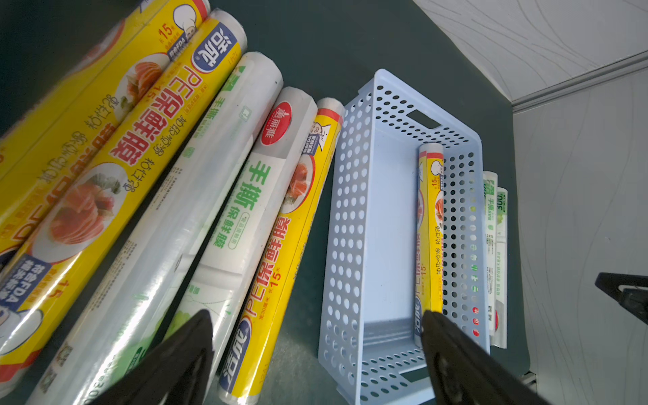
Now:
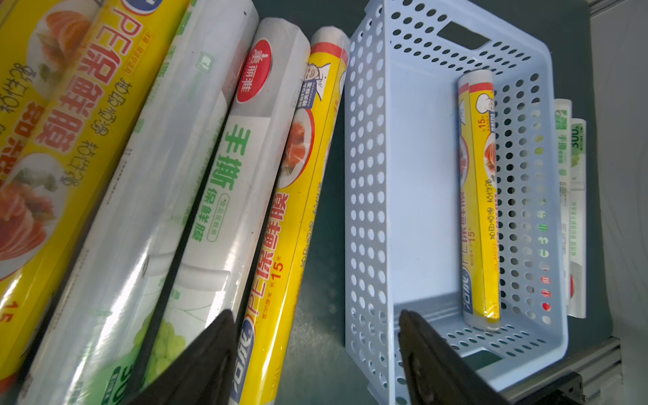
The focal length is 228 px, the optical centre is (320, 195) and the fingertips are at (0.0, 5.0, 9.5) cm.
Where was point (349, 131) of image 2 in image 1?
[337, 175]
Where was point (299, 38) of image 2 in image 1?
[311, 104]
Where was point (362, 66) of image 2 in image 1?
[353, 130]
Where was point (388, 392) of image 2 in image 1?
[355, 392]
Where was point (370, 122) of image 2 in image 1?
[355, 172]
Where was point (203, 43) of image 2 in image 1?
[243, 99]
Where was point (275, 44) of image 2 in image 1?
[294, 107]
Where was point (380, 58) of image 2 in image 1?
[367, 129]
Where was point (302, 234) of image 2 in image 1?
[297, 252]
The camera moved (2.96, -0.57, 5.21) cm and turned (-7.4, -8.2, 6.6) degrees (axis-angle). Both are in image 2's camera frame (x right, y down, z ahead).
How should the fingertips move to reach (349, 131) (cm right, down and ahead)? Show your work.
Match in image 1: (337, 175)
Lens distortion: small
Corrected for the turn = (337, 175) rotated by (7.4, 8.2, -6.6) degrees = (367, 140)
Shift in x = 367 − 349 = 18 px
Pixels from centre = 367 − 320 = 47 px
Depth = (focal length × move right − pixels from centre × move ahead) / shift = (228 × 2.96 − 47 × 5.21) / 18 = (674.88 − 244.87) / 18 = 430.01 / 18 = 23.9 cm
Right of the camera ≈ 3.0 cm
Down from the camera ≈ -6.3 cm
From the fingertips = (right, down, depth) − fingertips = (3.0, -6.3, 23.9) − (0.0, 5.0, 9.5) = (3.0, -11.3, 14.4) cm
Is that point where the fingertips would close? no
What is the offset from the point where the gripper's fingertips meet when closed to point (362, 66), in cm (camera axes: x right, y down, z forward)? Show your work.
Match in image 1: (353, 130)
Lens distortion: small, but non-square pixels can throw off triangulation
Depth ≈ 21.1 cm
Right of the camera ≈ 4.0 cm
Down from the camera ≈ -11.2 cm
From the fingertips = (right, down, depth) − fingertips = (4.0, -11.2, 21.1) − (0.0, 5.0, 9.5) = (4.0, -16.2, 11.6) cm
Is that point where the fingertips would close? no
